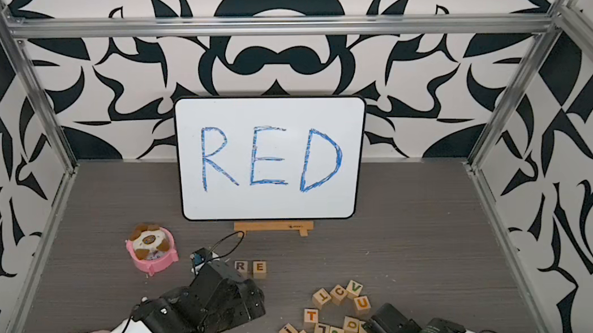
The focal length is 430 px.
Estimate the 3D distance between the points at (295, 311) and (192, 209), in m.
0.34
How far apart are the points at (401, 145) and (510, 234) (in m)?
0.37
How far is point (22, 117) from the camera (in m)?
1.04
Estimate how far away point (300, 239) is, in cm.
106.7
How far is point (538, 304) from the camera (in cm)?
101.0
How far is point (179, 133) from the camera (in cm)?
94.4
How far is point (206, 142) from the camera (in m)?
0.95
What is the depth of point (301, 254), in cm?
104.6
